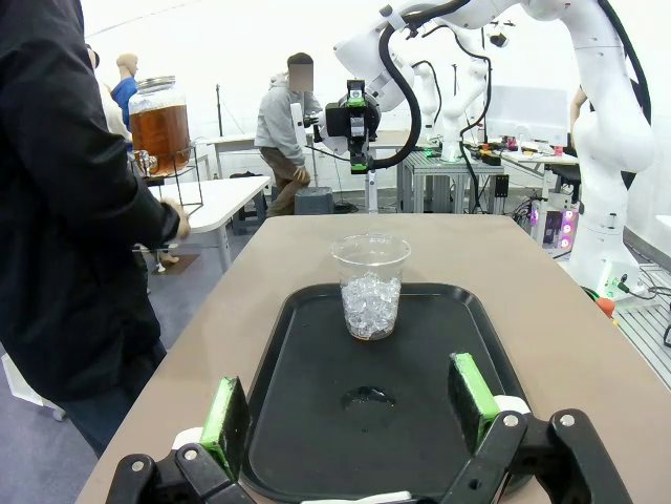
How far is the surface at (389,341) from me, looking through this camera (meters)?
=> roughly 0.440 m
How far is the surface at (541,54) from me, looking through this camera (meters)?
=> roughly 2.598 m
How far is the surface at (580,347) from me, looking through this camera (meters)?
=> roughly 0.394 m
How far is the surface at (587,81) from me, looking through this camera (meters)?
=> roughly 0.576 m
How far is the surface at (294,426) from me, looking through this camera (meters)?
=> roughly 0.326 m
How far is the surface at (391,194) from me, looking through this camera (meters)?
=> roughly 3.547 m
